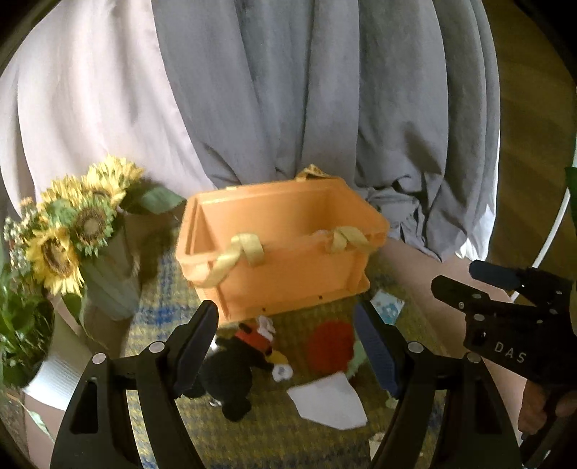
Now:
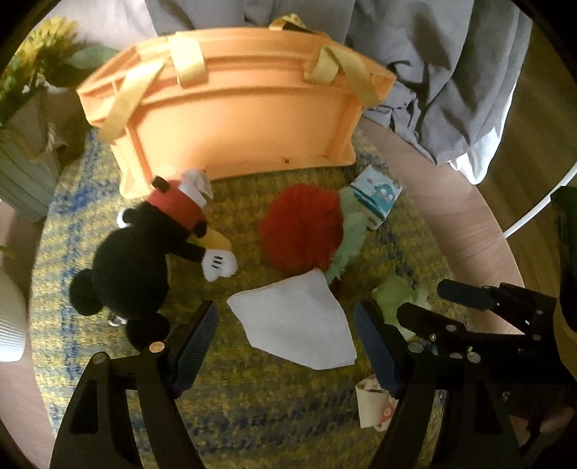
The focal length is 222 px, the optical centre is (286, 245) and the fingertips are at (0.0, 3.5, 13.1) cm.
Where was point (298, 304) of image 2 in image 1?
[328, 392]
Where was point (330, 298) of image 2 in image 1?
[349, 387]
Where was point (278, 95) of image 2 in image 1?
[310, 262]
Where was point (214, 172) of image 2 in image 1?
[272, 310]
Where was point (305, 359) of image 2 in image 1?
[333, 423]
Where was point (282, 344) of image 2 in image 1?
[319, 414]
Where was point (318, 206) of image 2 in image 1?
[339, 335]
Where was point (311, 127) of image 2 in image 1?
[334, 274]
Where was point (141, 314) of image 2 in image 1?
[233, 400]
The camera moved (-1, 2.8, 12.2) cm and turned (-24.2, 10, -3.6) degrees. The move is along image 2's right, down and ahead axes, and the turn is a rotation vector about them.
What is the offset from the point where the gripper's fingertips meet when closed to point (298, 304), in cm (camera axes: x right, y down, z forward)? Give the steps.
Same point in image 1: (328, 392)
Lens distortion: too large to triangulate
Estimated depth ~ 14.7 cm
Right of the camera = (x - centre x) * depth / focal length = (298 - 286) * 14.7 / 222 = 0.8 cm
Down from the camera = (y - centre y) * depth / focal length = (304 - 245) * 14.7 / 222 = 3.9 cm
From the fingertips = (right, down, depth) - fingertips = (0.8, 3.9, 14.7) - (0.0, 3.5, 13.1) = (0.8, 0.4, 1.6) cm
Would the fingertips close on that exact spot? maybe
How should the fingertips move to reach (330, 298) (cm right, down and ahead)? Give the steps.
Same point in image 1: (349, 387)
Lens distortion: too large to triangulate
Estimated depth ~ 15.8 cm
Right of the camera = (x - centre x) * depth / focal length = (330 - 286) * 15.8 / 222 = 3.1 cm
Down from the camera = (y - centre y) * depth / focal length = (298 - 245) * 15.8 / 222 = 3.8 cm
From the fingertips = (right, down, depth) - fingertips = (3.1, 3.8, 15.8) - (0.0, 3.5, 13.1) = (3.1, 0.3, 2.7) cm
Would the fingertips close on that exact spot? no
